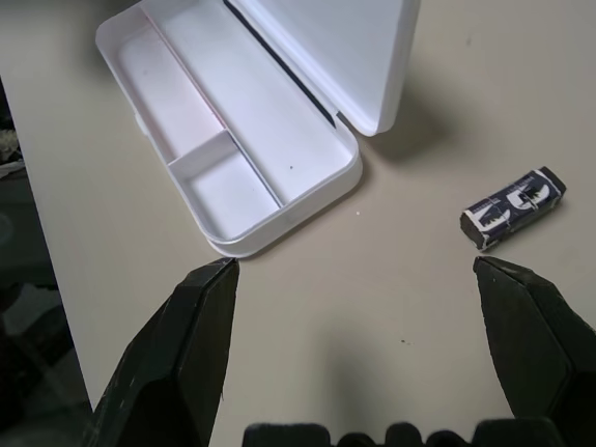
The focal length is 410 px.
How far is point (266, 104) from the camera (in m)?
0.23
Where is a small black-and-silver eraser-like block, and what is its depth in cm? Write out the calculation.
Location: (513, 208)
Edge pixels: (466, 235), (558, 179)
Size in pixels = sqrt((558 - 466)^2 + (235 - 179)^2) = 108 px
Real size: about 4.6 cm
Depth = focal length * real size / size in pixels = 410 * 4.6 / 108 = 17.5 cm
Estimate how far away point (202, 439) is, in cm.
8.6
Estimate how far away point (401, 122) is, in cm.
21.5
